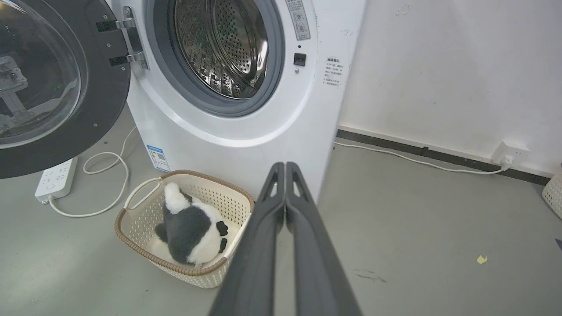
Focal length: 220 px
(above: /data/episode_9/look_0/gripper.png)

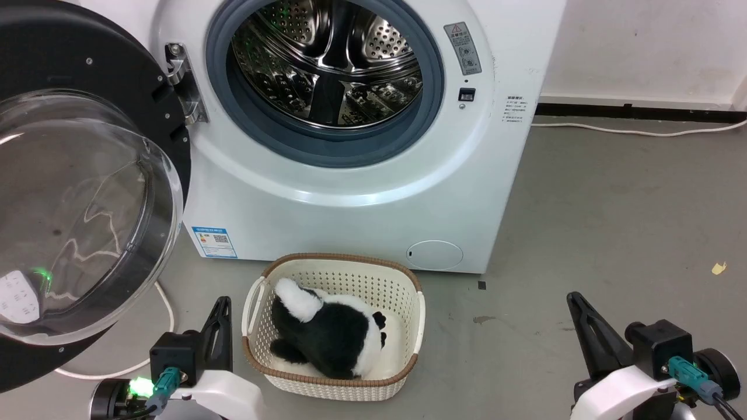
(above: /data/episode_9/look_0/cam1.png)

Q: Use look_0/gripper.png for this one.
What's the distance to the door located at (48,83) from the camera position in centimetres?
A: 36.6 cm
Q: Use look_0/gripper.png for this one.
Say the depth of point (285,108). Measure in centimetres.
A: 48.1 cm
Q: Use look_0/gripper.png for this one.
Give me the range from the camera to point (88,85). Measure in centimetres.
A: 42.6 cm
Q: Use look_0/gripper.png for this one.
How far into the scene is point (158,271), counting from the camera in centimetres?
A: 55.1 cm
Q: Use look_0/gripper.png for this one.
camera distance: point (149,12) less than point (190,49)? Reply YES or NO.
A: YES
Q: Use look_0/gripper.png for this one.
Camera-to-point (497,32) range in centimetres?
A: 64.8 cm
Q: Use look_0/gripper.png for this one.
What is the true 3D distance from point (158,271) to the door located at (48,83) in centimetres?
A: 48.0 cm
